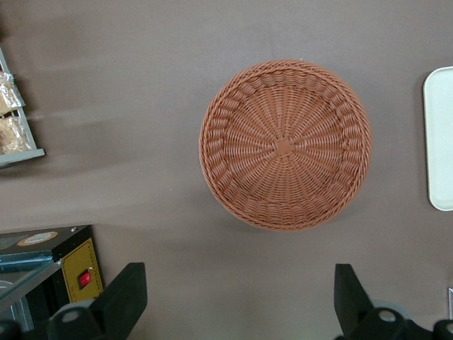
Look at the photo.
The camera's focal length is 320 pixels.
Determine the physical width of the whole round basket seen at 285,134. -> 28.6cm
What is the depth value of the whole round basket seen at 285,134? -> 57.8cm
